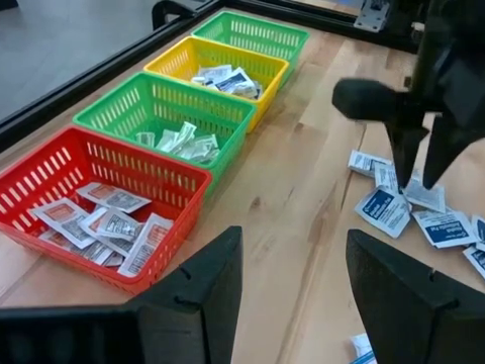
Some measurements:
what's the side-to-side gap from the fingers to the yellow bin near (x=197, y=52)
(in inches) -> 4.4 left
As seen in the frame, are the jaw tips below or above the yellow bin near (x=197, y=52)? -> below
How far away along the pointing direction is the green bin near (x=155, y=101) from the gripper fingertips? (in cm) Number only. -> 31.0
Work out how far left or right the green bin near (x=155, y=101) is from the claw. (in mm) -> 149 left
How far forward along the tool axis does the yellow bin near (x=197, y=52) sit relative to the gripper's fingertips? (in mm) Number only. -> 405
